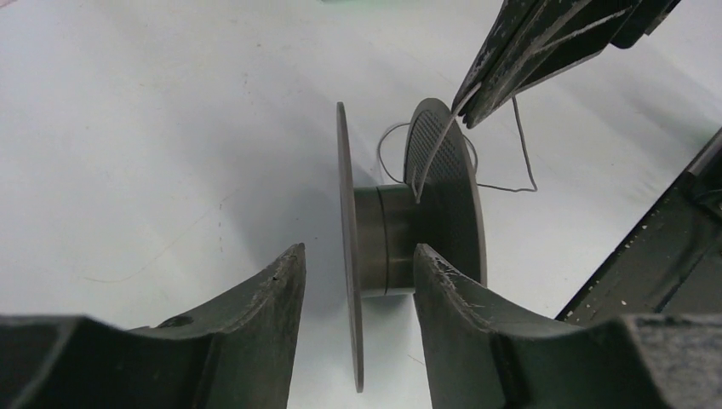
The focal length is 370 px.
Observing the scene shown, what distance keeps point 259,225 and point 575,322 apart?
0.329m

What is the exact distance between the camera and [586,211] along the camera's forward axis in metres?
0.398

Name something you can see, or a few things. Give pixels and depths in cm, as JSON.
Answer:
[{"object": "pale table", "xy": [128, 128], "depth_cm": 40.5}, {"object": "perforated reel", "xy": [388, 239], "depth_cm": 25.5}]

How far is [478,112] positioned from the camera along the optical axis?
0.159m

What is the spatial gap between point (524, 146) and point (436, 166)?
9.48 inches

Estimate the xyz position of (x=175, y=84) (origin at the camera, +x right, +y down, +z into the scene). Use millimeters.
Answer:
(-221, -141, 428)

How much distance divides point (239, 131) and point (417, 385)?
0.320 metres

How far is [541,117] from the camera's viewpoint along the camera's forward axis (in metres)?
0.437

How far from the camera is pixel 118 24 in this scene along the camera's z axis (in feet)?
1.487

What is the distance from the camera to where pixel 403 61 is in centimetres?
45.5

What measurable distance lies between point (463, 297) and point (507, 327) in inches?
0.92

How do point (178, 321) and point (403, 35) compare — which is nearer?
point (178, 321)

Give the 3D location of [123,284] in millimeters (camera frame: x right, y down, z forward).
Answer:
(-230, 76, 348)

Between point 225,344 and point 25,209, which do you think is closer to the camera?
point 225,344

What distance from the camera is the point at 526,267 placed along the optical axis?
374mm

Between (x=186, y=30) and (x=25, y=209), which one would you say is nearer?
(x=25, y=209)

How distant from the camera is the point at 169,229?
0.369m

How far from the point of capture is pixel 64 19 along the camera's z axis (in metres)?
0.451
